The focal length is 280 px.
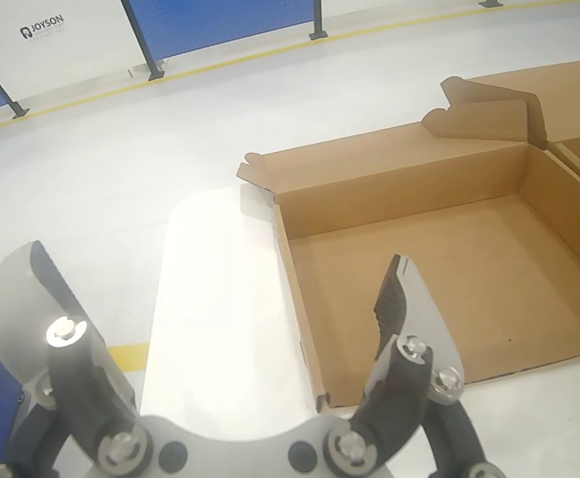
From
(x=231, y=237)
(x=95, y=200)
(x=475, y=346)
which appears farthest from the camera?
(x=95, y=200)

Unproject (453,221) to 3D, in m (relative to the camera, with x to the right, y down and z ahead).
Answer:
(0.208, -0.023, 0.425)

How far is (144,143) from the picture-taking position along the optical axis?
5.930 feet

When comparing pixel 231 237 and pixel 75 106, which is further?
pixel 75 106

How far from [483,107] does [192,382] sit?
0.517m

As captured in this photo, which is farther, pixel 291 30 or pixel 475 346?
pixel 291 30

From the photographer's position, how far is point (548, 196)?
0.402 m

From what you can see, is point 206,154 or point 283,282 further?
point 206,154

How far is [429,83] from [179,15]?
183.0cm

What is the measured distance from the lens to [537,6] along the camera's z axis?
2.513 metres

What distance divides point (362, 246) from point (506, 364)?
0.178 m

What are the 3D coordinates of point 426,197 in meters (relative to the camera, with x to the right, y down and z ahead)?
(0.175, -0.056, 0.424)

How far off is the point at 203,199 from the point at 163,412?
1.104ft

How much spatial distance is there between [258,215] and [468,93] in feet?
1.191

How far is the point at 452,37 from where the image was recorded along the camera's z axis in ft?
7.435

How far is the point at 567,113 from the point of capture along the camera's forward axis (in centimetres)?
43.2

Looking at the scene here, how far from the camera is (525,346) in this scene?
0.311m

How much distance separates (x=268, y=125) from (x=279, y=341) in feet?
5.386

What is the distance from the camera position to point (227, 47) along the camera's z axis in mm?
2408

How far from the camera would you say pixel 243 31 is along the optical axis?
7.405 ft

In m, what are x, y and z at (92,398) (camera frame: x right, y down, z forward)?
(-0.047, 0.038, 0.060)

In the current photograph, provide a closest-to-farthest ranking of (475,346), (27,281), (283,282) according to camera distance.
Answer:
(27,281), (475,346), (283,282)

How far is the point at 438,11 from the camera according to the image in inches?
105.07
